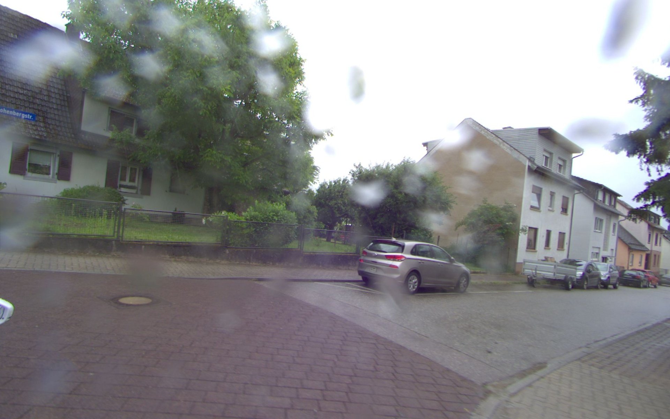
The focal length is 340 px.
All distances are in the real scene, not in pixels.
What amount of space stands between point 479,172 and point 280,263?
743 inches

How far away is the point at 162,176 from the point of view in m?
19.2

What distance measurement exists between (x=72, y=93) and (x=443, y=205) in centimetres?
1998

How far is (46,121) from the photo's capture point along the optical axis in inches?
607

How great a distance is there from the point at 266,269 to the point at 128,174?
1265 cm

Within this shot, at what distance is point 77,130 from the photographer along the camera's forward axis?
16.3m

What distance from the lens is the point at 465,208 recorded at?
25.5 metres

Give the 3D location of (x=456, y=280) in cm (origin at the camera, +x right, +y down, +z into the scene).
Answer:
(380, 188, 1087)

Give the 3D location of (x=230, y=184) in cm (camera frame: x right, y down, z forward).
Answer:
(-552, -175, 1793)

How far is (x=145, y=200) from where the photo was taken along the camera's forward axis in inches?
733

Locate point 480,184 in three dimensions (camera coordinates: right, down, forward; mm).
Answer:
(10335, -2392, 24746)

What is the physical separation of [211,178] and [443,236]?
1750 cm

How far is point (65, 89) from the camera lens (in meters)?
17.0

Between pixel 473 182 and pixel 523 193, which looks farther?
pixel 473 182

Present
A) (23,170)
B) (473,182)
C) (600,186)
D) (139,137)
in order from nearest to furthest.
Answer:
(23,170) < (139,137) < (473,182) < (600,186)

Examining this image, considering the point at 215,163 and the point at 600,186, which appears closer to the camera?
the point at 215,163

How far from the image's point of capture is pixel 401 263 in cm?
927

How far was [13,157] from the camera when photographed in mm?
14042

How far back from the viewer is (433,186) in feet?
59.7

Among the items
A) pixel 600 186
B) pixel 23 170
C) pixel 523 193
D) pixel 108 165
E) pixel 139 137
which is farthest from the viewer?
pixel 600 186

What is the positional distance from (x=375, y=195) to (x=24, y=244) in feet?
47.0

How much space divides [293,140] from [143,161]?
7.14 metres
